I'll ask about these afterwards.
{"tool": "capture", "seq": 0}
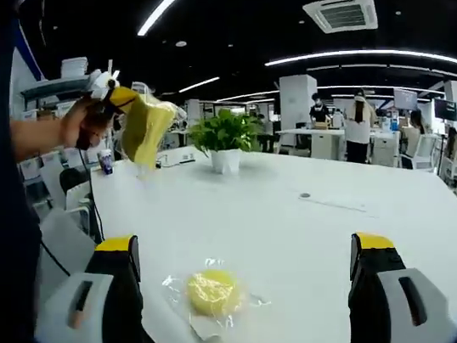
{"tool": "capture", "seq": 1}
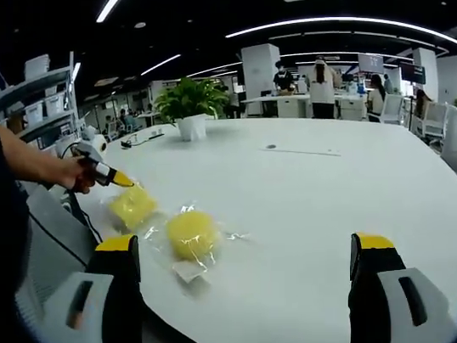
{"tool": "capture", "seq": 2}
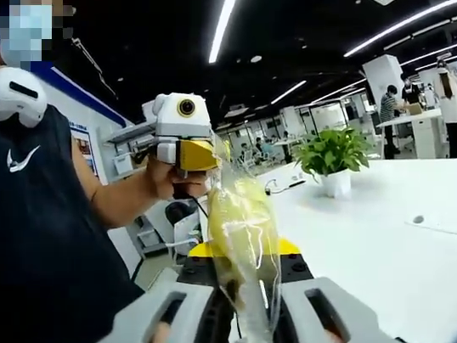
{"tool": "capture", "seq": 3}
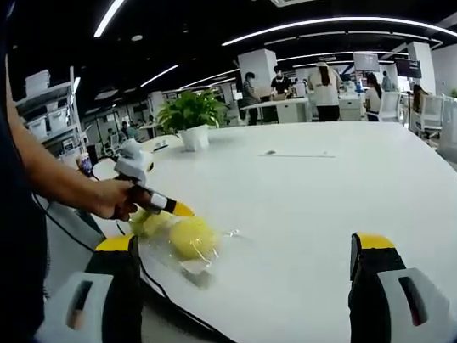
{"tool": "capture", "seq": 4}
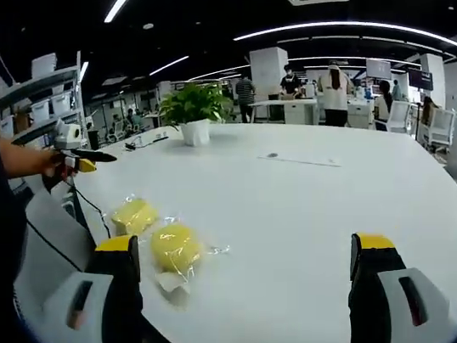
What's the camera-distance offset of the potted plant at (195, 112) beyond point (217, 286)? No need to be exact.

611 mm.

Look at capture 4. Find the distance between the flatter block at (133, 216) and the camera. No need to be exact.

It's about 328 mm away.

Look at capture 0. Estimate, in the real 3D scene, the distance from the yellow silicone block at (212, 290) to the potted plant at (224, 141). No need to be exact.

roughly 697 mm

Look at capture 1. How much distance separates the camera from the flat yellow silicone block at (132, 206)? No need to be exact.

334 mm from the camera.

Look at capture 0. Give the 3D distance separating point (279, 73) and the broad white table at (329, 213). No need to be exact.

Close to 5502 mm.

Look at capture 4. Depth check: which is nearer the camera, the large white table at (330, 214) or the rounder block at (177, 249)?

The rounder block is in front.

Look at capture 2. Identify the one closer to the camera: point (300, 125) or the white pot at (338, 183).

That's the white pot at (338, 183).

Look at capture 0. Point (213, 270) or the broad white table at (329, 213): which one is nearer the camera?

It's point (213, 270).

